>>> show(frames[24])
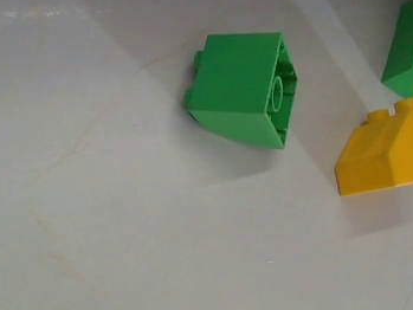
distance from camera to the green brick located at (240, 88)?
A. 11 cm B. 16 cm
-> B. 16 cm
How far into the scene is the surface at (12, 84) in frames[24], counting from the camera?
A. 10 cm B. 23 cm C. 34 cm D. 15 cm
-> D. 15 cm
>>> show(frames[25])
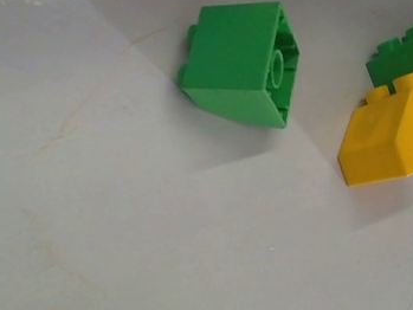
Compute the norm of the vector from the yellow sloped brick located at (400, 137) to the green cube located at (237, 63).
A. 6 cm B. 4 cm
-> A. 6 cm
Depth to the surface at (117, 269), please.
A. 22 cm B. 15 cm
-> B. 15 cm
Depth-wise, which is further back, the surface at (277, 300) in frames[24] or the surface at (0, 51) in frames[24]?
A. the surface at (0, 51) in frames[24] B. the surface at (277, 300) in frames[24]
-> B. the surface at (277, 300) in frames[24]
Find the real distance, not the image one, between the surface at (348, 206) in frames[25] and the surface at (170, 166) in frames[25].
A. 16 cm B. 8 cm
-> B. 8 cm
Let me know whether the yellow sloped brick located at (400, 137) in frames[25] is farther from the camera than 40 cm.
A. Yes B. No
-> B. No
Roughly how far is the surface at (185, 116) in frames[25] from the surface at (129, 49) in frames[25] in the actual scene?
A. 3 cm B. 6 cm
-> A. 3 cm
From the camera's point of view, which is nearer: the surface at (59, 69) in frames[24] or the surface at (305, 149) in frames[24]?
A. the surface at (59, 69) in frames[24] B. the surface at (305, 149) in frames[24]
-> A. the surface at (59, 69) in frames[24]
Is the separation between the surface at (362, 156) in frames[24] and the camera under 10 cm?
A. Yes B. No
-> B. No
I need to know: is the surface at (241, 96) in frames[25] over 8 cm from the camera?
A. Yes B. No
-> A. Yes
